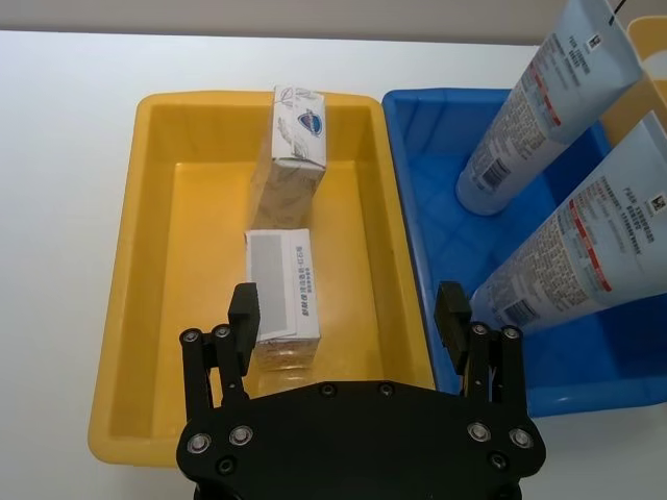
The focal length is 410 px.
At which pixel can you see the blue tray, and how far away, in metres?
(585,386), 0.245 metres

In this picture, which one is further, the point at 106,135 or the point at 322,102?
the point at 106,135

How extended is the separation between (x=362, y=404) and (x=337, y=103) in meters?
0.254

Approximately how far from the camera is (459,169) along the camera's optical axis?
389 millimetres

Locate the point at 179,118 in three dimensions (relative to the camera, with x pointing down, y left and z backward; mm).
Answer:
(-102, 118, -313)

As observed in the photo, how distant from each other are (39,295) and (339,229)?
0.764 ft

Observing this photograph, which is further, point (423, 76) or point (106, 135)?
point (423, 76)

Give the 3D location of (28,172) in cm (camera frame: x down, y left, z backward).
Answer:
(-6.5, 25.3, -33.7)

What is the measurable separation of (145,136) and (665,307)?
0.388 m

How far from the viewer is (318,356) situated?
0.303m

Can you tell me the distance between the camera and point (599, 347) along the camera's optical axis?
0.332 meters

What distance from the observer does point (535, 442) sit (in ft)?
0.359

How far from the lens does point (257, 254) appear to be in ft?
0.714

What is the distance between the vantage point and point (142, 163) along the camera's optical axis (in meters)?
0.284

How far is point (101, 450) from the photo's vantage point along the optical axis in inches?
8.09

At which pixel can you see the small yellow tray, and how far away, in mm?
[125, 314], 241 mm

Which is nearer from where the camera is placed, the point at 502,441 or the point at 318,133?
the point at 502,441

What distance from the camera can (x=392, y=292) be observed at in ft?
0.925

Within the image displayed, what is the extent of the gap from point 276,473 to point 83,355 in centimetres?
24.8
